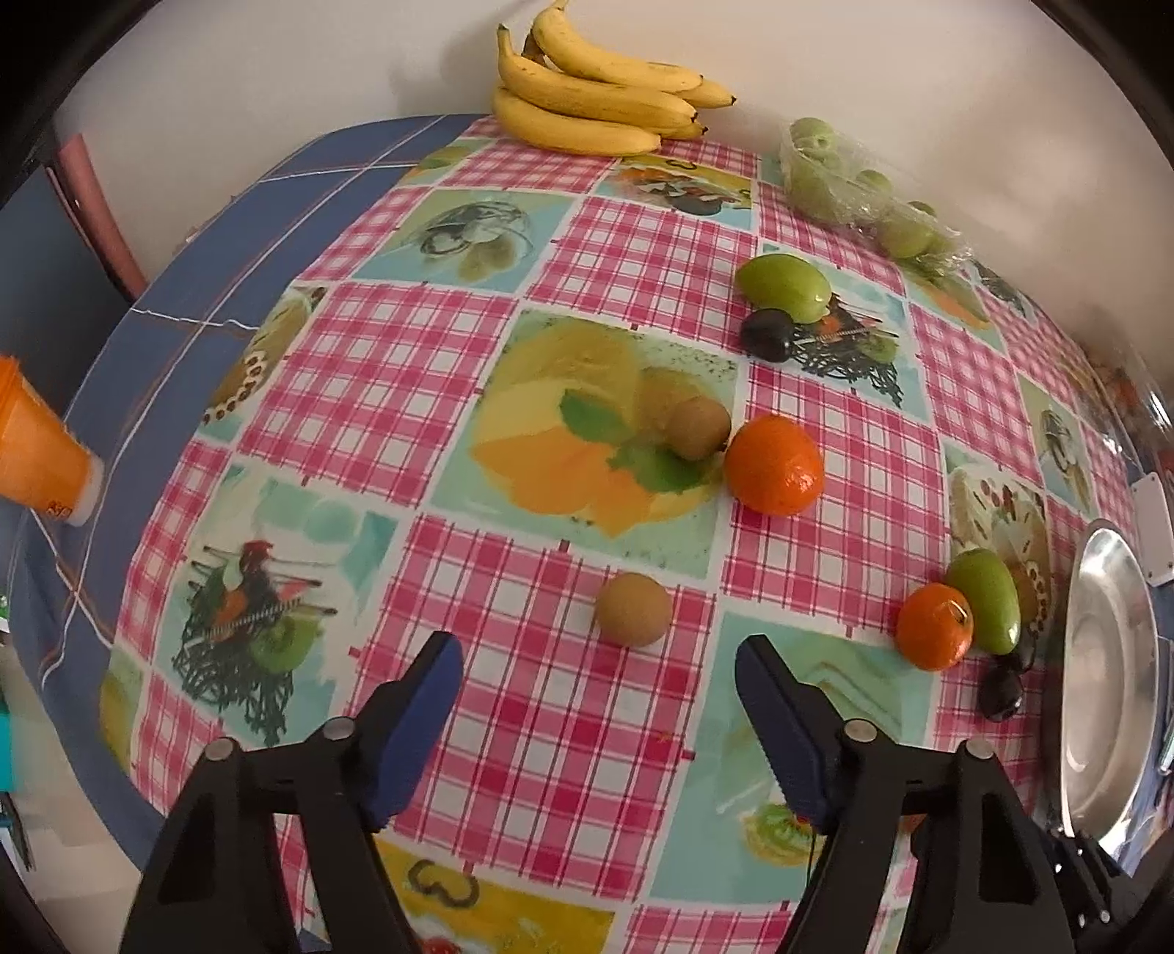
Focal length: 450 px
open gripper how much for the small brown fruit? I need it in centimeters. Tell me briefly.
2.7 cm, roughly.
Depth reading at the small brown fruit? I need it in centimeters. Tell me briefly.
About 14.5 cm from the camera.
